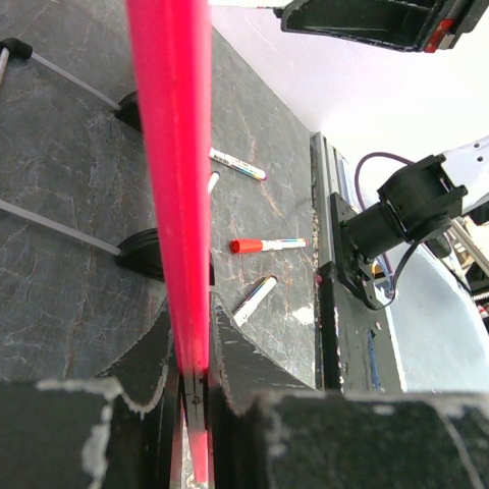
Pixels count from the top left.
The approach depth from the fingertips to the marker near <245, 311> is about 10 centimeters.
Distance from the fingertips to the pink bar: 12 centimeters.
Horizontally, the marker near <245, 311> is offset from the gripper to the right.
